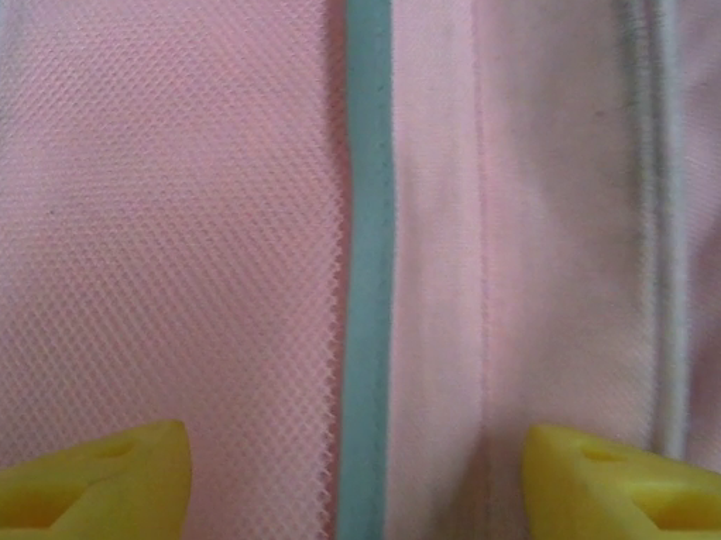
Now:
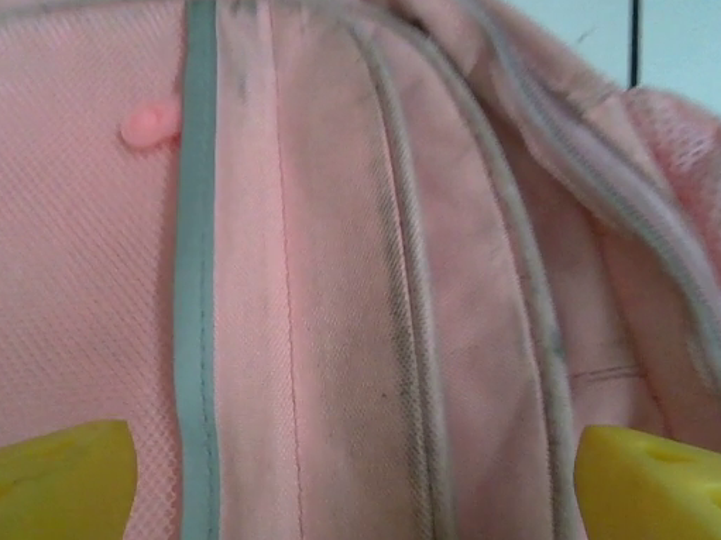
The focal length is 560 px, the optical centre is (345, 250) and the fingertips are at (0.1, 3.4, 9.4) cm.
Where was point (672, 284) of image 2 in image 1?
out of view
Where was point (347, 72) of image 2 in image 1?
out of view
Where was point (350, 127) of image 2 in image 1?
out of view
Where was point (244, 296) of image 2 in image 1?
[425, 22]
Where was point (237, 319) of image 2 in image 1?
[415, 44]
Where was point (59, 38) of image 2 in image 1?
out of view
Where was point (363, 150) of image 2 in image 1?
out of view
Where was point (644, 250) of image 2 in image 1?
out of view
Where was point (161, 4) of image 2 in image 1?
out of view
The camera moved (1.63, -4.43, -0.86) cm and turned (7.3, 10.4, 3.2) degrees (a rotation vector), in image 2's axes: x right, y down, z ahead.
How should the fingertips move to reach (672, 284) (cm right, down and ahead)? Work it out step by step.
Same point in image 1: out of view, so can't triangulate
Estimated depth ≈ 12.7 cm
Right of the camera = (x - centre x) · depth / focal length = (672 - 345) · 12.7 / 560 = 7.4 cm
Down from the camera = (y - centre y) · depth / focal length = (284 - 250) · 12.7 / 560 = 0.8 cm
Offset = (right, down, depth) - fingertips = (7.4, 0.8, 12.7) - (0.1, 3.4, 9.4) = (7.3, -2.6, 3.3) cm
If I closed now, would that point be between the fingertips? no
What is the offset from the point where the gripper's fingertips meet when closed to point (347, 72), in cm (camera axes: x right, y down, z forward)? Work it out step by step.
Same point in image 1: out of view, so can't triangulate
Estimated depth ≈ 14.9 cm
Right of the camera = (x - centre x) · depth / focal length = (347 - 345) · 14.9 / 560 = 0.1 cm
Down from the camera = (y - centre y) · depth / focal length = (72 - 250) · 14.9 / 560 = -4.7 cm
Offset = (right, down, depth) - fingertips = (0.1, -4.7, 14.9) - (0.1, 3.4, 9.4) = (0.0, -8.1, 5.5) cm
If I closed now, would that point be between the fingertips? no
